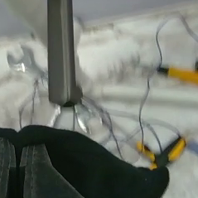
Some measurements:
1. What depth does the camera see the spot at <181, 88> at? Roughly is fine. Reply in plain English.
21 in from the camera.
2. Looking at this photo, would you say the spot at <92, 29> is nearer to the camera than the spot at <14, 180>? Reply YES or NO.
NO
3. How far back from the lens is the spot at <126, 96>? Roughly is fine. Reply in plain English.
About 21 in from the camera.
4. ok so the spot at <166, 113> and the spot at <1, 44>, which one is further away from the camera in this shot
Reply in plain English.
My answer is the spot at <1, 44>.
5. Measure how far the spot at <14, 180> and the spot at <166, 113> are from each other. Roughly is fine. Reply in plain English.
Close to 18 in.
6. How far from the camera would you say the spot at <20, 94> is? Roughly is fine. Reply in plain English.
Approximately 23 in.
